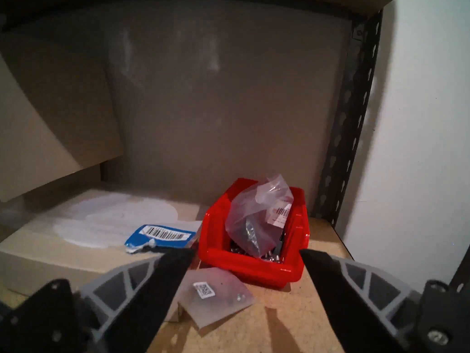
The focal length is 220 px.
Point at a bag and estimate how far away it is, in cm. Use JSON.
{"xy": [261, 208], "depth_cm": 21.5}
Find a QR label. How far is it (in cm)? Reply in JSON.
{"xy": [204, 291], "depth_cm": 17.2}
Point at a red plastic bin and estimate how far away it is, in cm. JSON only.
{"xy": [251, 269], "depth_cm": 21.4}
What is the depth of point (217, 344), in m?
0.165
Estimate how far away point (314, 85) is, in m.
0.369
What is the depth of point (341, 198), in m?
0.392
